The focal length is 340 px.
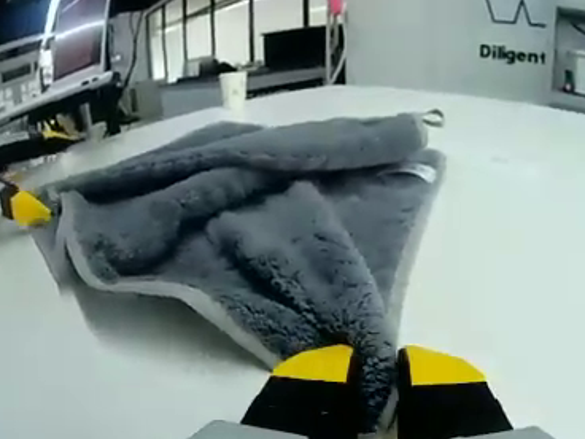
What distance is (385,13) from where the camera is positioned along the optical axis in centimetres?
228.7

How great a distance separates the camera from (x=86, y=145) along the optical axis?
62.8 cm

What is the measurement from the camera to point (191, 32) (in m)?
5.125

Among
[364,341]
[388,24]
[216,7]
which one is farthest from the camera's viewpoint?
[216,7]

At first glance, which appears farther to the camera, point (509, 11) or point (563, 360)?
point (509, 11)

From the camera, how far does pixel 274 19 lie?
12.529ft

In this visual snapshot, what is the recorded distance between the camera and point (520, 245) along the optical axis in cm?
17.5

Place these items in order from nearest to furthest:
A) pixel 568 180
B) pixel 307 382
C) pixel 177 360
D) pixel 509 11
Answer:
1. pixel 307 382
2. pixel 177 360
3. pixel 568 180
4. pixel 509 11

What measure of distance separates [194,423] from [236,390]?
0.022 metres

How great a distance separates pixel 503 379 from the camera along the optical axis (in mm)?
101

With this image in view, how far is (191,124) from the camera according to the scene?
659 mm

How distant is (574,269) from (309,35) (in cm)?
362.6

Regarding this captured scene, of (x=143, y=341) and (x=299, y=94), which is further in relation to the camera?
(x=299, y=94)

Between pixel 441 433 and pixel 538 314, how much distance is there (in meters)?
0.103

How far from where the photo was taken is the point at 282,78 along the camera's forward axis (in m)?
2.524

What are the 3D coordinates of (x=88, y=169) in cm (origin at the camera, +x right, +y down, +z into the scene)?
(-31.4, -6.6, 43.8)

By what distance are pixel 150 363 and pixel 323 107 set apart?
0.646 metres

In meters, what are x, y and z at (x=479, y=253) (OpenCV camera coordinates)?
(0.109, 0.022, 0.176)

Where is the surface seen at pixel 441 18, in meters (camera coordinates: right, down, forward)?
(1.074, -1.554, 2.060)

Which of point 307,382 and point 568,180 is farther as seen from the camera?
point 568,180

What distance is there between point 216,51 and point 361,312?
5569mm

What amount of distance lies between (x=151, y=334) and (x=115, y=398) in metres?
0.040

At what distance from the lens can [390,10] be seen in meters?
2.252
